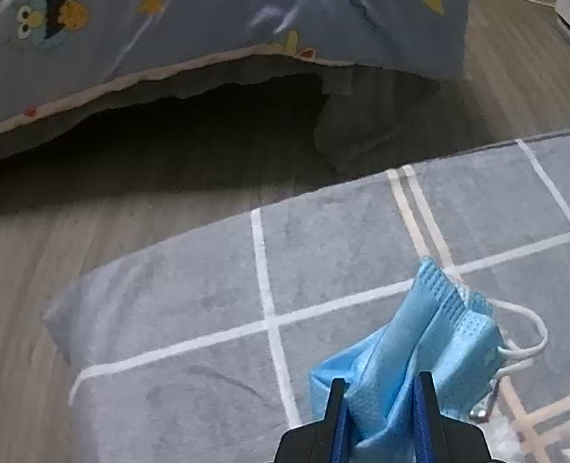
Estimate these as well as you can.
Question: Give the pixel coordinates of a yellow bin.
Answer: This photo doesn't show any yellow bin.

